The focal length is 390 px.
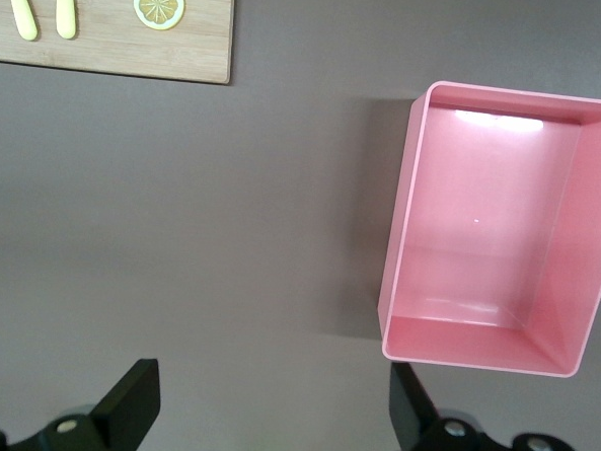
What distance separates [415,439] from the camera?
114 mm

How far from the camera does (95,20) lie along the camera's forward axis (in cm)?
47.3

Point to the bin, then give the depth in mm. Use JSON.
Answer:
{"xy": [404, 215], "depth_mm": 428}

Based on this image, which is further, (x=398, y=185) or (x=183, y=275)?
(x=183, y=275)

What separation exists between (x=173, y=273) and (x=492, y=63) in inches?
19.78

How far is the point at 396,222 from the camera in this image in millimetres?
487

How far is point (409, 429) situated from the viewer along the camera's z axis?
0.390 ft

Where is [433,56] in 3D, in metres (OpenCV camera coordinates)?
(0.164, -0.209, 0.480)

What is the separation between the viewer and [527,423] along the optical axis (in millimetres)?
597

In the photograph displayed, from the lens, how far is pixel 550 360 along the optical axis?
49.4 centimetres

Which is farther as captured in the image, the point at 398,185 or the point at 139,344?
the point at 139,344

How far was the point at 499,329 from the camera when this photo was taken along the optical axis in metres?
0.554

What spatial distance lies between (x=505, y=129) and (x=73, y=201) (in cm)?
58.2

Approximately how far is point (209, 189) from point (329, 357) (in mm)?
302

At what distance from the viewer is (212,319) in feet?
1.887

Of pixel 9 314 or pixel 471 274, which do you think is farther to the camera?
pixel 9 314

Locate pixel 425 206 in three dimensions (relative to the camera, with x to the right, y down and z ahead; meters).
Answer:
(0.167, -0.026, 0.524)

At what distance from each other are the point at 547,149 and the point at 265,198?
374mm
